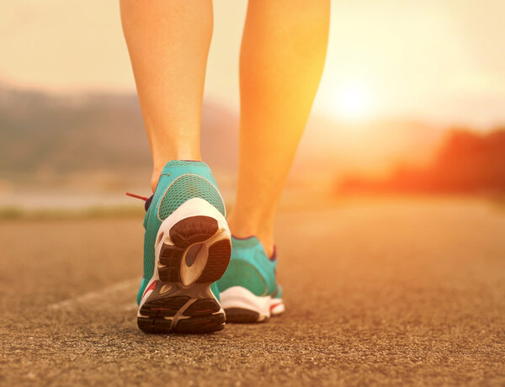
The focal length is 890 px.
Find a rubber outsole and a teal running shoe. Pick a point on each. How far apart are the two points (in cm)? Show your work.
Rubber outsole: pixel (192, 296), depth ≈ 97.2 cm
Teal running shoe: pixel (183, 252), depth ≈ 94.5 cm
Difference across the image ≈ 5.0 cm
Depth difference = 97.2 - 94.5 = 2.7 cm
Distance = sqrt(difference across the image^2 + depth difference^2) = sqrt(5.0^2 + 2.7^2) = 5.7 cm
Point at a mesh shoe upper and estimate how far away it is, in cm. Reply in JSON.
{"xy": [250, 268], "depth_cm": 115.1}
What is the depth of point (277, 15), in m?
1.129
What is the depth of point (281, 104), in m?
1.161
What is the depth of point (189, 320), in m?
0.983
